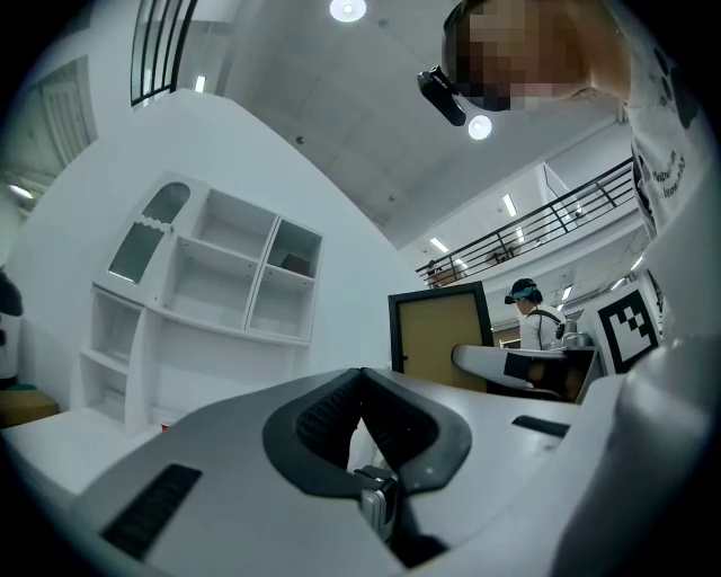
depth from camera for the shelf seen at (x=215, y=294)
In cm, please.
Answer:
72.7
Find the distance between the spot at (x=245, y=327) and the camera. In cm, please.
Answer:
60.1
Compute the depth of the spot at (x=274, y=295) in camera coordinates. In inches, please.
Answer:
36.8
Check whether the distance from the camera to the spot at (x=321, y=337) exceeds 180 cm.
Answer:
No.
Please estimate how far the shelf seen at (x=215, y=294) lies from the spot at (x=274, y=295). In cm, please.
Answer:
32.1
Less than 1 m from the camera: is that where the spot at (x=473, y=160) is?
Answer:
No.
